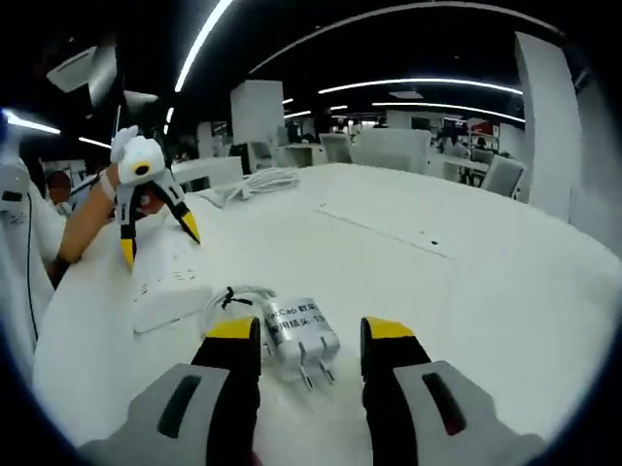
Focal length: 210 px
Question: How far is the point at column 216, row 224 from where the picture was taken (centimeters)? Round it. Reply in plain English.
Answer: The point at column 216, row 224 sits 36 centimeters from the camera.

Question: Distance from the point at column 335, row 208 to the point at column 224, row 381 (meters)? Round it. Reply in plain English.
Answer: distance from the point at column 224, row 381 to the point at column 335, row 208 is roughly 0.37 meters

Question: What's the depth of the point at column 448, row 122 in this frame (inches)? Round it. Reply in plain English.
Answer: Along the camera's viewing axis, the point at column 448, row 122 is 124 inches out.

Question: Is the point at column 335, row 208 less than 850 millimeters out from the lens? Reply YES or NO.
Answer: YES.

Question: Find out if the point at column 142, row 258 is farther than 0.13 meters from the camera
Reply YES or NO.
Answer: YES.

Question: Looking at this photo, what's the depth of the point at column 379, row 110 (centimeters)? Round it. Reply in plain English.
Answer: In this image, the depth of the point at column 379, row 110 is roughly 421 centimeters.

